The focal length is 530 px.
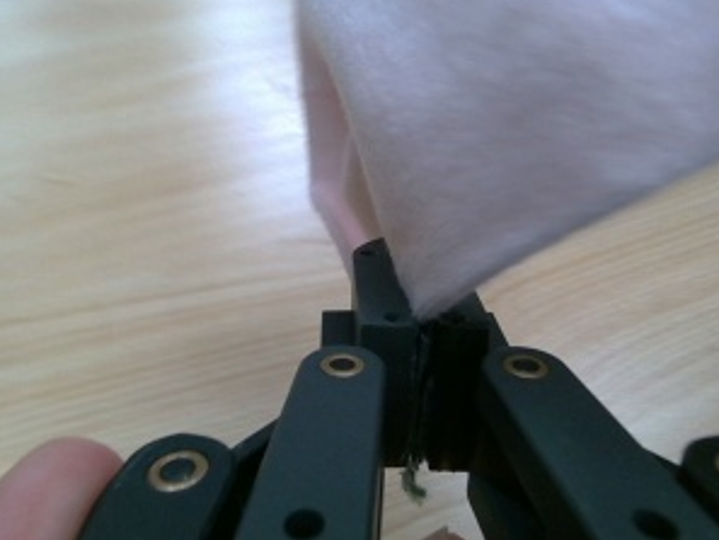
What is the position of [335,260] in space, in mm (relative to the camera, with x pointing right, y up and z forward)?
(-8, 3, 178)

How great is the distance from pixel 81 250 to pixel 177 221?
0.110 ft

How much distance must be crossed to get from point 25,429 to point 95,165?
0.111 meters

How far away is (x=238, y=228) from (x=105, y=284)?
0.156 feet

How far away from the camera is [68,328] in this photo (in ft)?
0.510

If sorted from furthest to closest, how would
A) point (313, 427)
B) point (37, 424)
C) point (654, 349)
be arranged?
point (654, 349) → point (37, 424) → point (313, 427)

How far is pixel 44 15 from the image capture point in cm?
28.9

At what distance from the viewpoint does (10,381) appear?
143 mm

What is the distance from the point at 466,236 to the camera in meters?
0.097

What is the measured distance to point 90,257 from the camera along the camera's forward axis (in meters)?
0.174

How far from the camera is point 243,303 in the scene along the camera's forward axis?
164 mm

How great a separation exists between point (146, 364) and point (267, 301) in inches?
1.58

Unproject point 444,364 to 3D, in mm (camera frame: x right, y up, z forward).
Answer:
(14, -16, 86)

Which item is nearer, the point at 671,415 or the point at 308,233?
the point at 671,415

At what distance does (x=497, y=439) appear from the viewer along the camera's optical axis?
0.070 metres

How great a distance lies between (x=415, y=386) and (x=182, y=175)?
0.152 meters

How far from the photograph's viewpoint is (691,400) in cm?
14.9

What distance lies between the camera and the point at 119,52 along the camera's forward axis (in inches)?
10.46

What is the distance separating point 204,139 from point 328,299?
100 mm

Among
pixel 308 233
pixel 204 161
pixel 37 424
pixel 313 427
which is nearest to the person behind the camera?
pixel 313 427

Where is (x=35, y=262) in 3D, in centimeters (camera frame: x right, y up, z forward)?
(-10.8, 0.2, 17.1)

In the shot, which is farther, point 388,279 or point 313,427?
point 388,279
